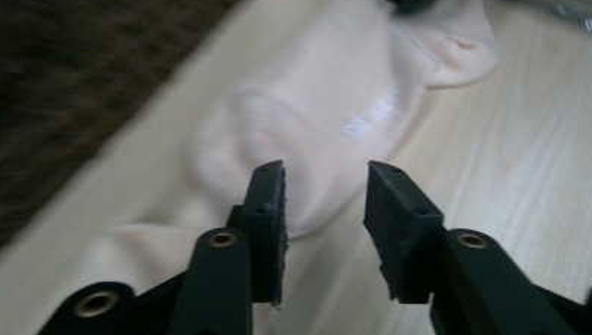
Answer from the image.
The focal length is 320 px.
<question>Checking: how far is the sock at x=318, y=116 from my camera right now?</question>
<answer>6.2 inches</answer>
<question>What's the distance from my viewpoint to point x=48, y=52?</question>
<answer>4.5 inches</answer>
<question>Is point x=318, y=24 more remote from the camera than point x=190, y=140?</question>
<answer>Yes</answer>
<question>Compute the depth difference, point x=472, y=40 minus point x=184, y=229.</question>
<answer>1.5 inches</answer>
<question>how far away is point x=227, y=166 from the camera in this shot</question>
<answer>5.8 inches</answer>
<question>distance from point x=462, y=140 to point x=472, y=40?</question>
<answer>2.6 inches</answer>
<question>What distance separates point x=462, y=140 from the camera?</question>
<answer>5.9 inches</answer>
